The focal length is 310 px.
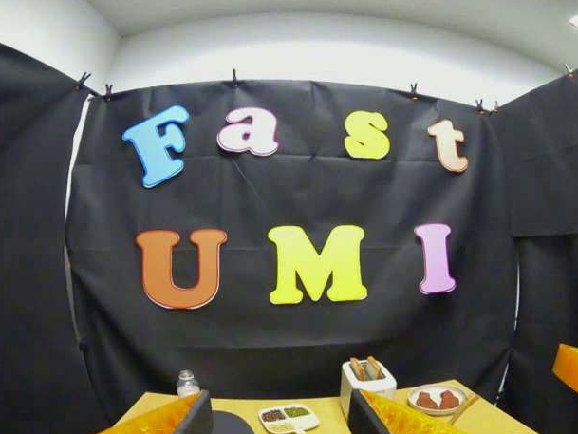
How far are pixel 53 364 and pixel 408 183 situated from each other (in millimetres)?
1414

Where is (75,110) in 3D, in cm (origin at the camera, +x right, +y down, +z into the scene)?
(-81.4, -51.4, 89.4)

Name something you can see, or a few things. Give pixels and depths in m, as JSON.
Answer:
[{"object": "small bottle", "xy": [188, 383], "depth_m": 0.601}]

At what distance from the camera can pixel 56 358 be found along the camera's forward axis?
0.660m

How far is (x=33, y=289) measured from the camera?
663 millimetres

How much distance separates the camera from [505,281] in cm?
90.0

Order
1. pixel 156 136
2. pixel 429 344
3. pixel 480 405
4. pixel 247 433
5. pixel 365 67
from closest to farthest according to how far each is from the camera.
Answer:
1. pixel 247 433
2. pixel 480 405
3. pixel 429 344
4. pixel 156 136
5. pixel 365 67

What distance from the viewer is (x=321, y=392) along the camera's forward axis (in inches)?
33.39

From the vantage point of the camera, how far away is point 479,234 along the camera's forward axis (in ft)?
3.189

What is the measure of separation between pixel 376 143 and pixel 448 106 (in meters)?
0.460

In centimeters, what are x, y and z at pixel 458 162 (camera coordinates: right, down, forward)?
(66.6, -27.0, 105.6)

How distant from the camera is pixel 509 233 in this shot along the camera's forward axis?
94.9cm

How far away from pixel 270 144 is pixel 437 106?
75.6cm

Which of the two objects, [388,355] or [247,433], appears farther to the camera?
[388,355]

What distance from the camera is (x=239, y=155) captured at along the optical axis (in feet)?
3.401

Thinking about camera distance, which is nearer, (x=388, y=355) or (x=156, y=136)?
(x=388, y=355)

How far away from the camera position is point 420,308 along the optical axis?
3.050 feet

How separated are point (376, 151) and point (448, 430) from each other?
3.575ft
